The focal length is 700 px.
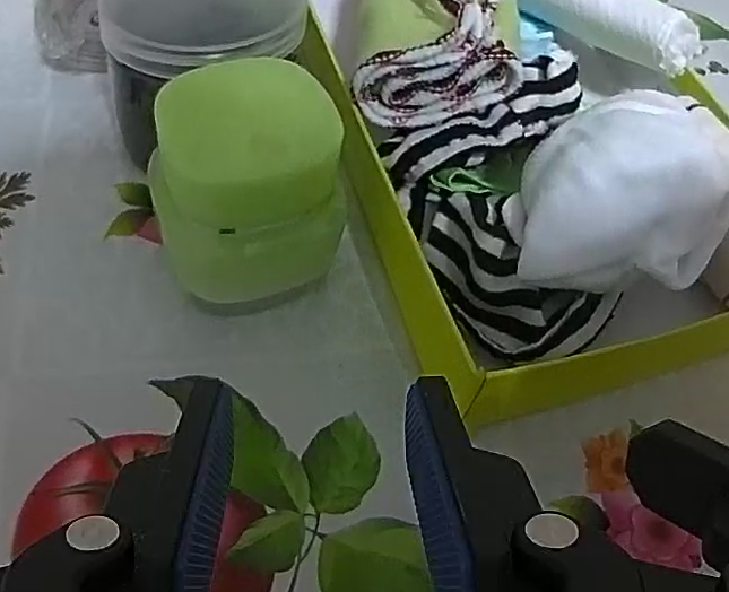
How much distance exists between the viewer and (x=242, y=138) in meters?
0.171

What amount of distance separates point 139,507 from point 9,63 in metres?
0.256

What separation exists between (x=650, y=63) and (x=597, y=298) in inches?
4.27

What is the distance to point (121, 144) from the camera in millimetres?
247

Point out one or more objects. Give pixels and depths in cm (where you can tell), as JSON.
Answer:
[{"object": "green lidded jar", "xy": [249, 188], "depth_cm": 16.8}, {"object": "striped black-and-white cloth", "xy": [486, 120], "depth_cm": 21.8}, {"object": "white roll", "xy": [610, 12], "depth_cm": 24.8}, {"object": "lime-green box", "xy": [644, 351], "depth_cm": 19.2}, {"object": "white cloth", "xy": [633, 188], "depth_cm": 17.8}, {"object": "clear tub", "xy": [204, 18]}]

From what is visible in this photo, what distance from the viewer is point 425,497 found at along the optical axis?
0.102 meters

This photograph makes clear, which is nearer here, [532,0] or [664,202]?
[664,202]

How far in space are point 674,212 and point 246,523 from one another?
142 millimetres

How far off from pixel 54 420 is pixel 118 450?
21 millimetres

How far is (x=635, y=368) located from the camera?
20.2cm

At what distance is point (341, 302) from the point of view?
21.9 centimetres

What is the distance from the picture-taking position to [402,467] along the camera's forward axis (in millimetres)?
190

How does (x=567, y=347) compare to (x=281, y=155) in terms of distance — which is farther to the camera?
(x=567, y=347)

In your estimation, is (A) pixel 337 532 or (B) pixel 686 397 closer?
(A) pixel 337 532

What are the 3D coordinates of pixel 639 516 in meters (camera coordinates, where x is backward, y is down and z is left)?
(-0.188, 0.066, -0.081)

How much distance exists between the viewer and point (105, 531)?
0.260 ft

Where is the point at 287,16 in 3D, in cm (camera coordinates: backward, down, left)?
(-20.8, -8.9, 2.4)

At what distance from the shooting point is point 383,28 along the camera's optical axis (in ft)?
0.709
